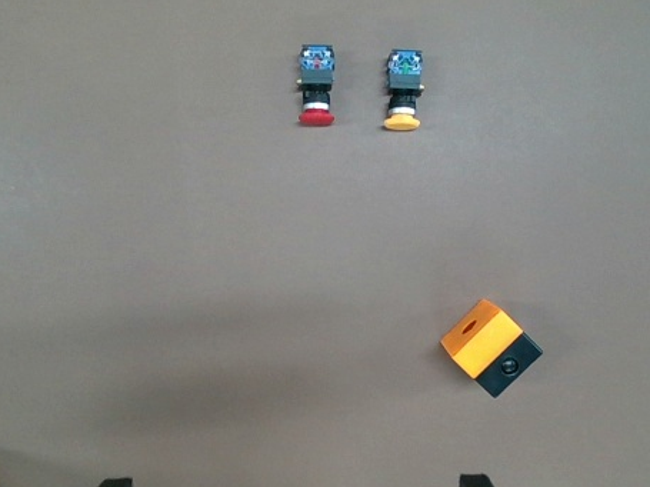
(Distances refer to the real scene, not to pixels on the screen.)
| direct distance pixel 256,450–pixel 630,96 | 59.1 centimeters |
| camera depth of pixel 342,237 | 63.4 centimeters |
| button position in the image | 317,84 |
